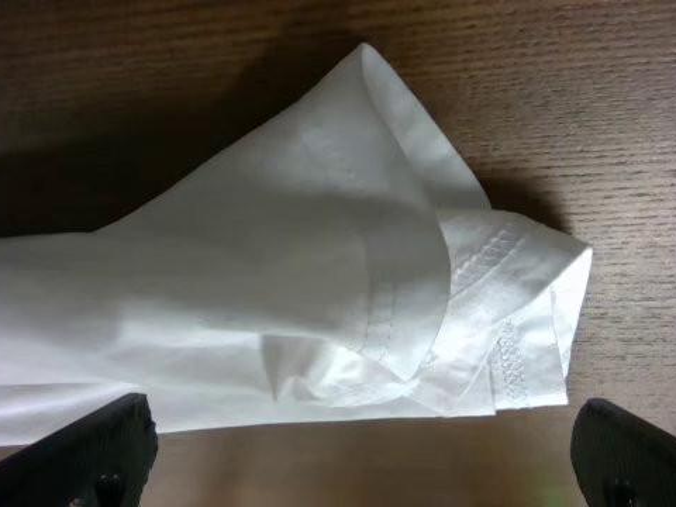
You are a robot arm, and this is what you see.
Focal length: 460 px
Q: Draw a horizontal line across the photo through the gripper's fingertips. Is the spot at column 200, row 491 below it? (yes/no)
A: Yes.
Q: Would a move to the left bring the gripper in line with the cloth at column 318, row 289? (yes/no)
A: Yes.
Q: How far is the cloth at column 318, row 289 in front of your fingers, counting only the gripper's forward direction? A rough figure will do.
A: Roughly 0.04 metres.
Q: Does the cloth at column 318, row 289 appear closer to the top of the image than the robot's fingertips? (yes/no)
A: Yes.
